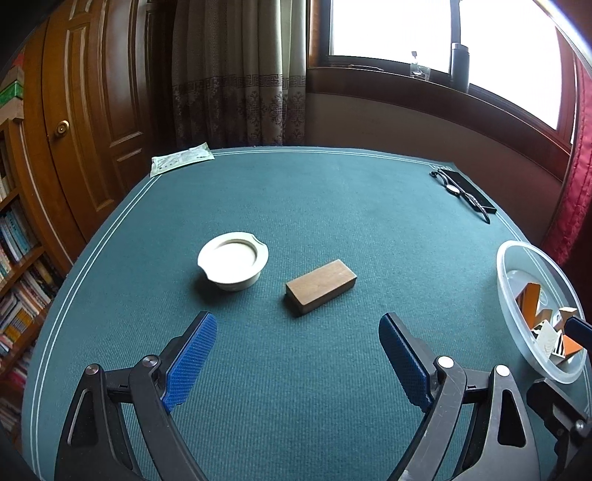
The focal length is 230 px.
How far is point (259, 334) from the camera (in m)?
0.171
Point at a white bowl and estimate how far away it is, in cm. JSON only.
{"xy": [233, 259], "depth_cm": 20.4}
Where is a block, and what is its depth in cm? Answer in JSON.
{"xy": [309, 291], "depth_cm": 18.7}
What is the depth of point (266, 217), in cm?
28.3
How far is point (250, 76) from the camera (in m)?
0.657
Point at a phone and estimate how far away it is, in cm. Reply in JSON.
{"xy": [457, 177], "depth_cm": 41.2}
